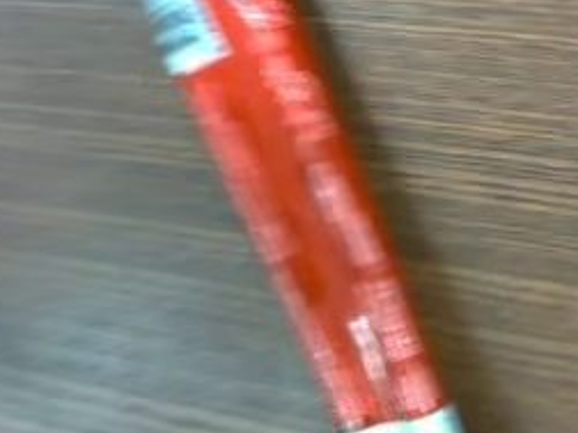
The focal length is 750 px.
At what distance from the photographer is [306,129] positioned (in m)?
0.147

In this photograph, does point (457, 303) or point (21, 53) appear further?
point (21, 53)

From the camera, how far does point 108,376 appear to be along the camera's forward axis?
0.198 m

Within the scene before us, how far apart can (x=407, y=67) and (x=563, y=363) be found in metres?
0.069

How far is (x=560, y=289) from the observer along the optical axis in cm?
14.5

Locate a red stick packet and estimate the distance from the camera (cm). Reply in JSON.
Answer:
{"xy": [283, 177], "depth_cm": 15.2}

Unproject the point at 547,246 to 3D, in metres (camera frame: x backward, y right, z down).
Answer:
(-0.144, 0.052, 0.006)

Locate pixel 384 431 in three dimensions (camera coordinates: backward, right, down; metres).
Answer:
(-0.159, 0.021, 0.047)

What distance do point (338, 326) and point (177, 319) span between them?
0.047m

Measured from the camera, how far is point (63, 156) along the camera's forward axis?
0.187 metres

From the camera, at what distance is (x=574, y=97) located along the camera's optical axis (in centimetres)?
13.6

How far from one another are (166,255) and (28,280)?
0.042m

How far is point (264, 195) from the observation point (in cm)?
15.6

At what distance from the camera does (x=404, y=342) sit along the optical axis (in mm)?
151

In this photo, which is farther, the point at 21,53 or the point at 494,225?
the point at 21,53

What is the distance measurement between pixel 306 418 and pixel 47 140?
90 millimetres

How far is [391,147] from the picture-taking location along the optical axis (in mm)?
153

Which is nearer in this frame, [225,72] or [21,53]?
[225,72]
